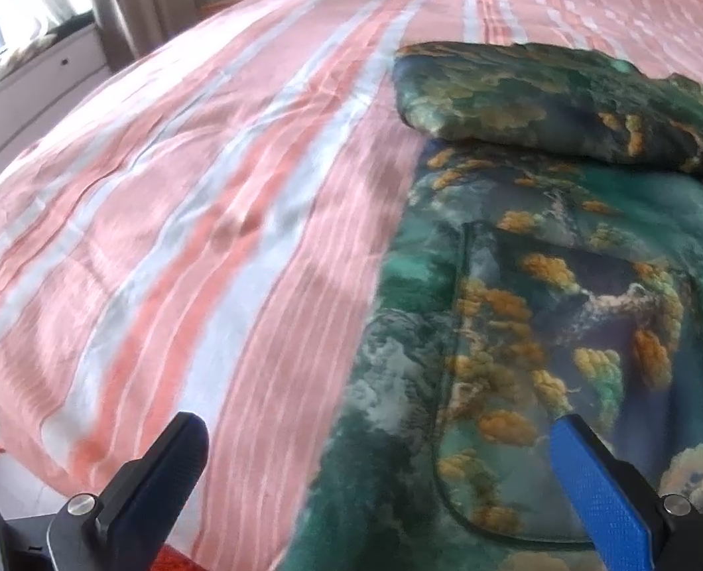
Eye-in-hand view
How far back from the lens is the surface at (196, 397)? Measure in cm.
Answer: 17.9 cm
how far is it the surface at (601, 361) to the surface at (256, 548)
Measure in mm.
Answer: 162 mm
